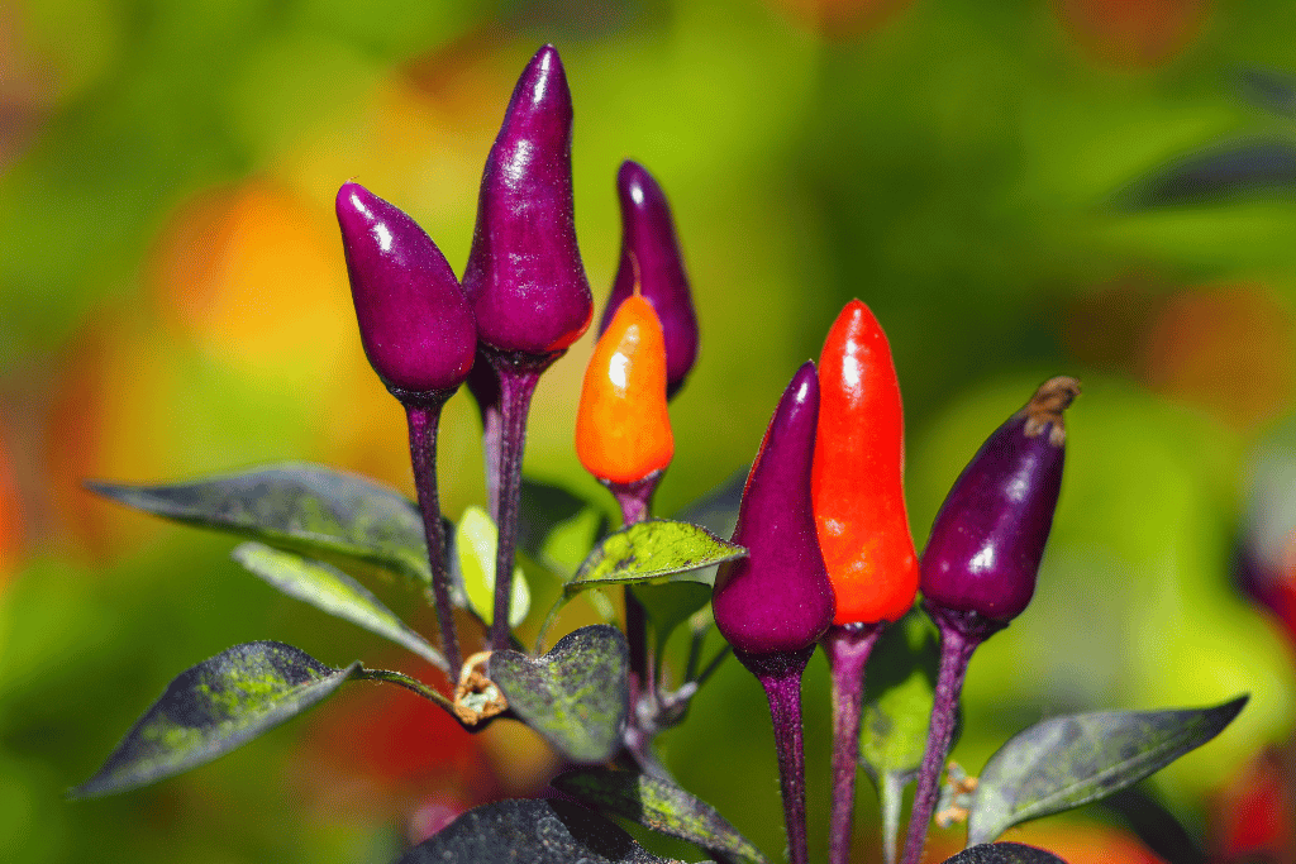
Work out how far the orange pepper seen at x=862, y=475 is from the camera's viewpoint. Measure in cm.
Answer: 10.5 centimeters
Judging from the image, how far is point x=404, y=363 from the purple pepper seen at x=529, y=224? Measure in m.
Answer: 0.014 meters
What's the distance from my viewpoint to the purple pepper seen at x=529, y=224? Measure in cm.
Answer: 10.7 centimeters
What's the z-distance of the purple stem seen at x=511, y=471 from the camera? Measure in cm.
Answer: 11.6 centimeters
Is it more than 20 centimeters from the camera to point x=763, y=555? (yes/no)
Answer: No
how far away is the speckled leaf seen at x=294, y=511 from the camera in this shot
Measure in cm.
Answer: 12.2 centimeters
